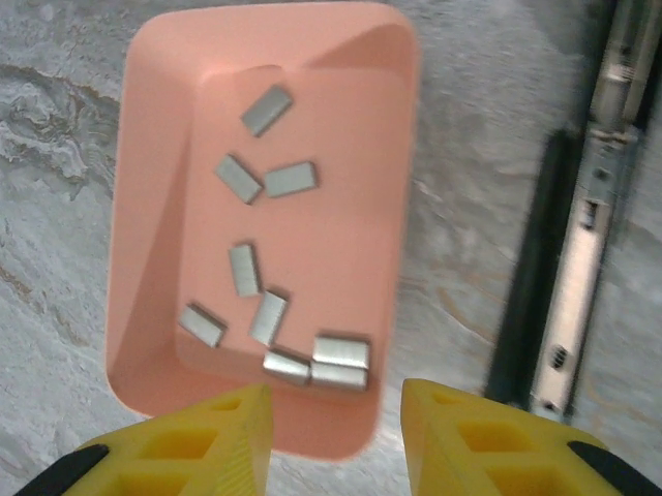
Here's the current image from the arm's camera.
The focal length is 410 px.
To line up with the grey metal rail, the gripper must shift right.
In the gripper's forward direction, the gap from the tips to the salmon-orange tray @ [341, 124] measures five inches.
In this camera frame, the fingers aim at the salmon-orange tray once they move up.
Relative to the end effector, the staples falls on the left.
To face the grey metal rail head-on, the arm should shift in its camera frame up.
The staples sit eight inches from the camera.
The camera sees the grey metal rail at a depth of six inches.
